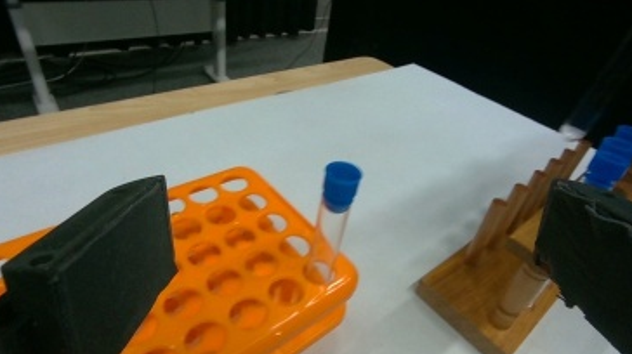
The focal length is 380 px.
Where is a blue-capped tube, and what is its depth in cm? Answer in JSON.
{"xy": [341, 179], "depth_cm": 16.2}
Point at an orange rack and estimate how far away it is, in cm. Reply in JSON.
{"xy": [242, 311], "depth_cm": 18.6}
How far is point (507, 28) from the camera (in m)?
0.941
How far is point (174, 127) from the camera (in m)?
0.388
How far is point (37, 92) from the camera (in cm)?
142.2
